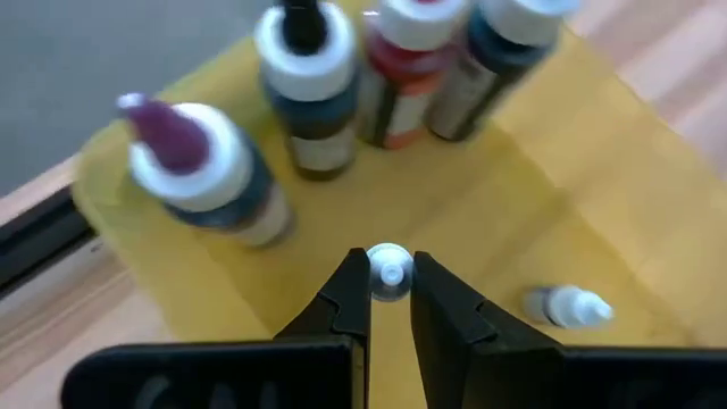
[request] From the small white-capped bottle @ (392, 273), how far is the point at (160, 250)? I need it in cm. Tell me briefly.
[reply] Roughly 13.6 cm.
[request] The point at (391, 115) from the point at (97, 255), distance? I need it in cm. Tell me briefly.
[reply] Looks like 15.8 cm.
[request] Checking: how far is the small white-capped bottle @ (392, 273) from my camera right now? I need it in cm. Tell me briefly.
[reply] 10.0 cm or so.
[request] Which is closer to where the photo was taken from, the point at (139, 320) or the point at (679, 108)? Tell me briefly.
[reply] Looks like the point at (139, 320).
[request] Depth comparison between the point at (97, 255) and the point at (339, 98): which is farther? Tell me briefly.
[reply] Farther: the point at (97, 255)
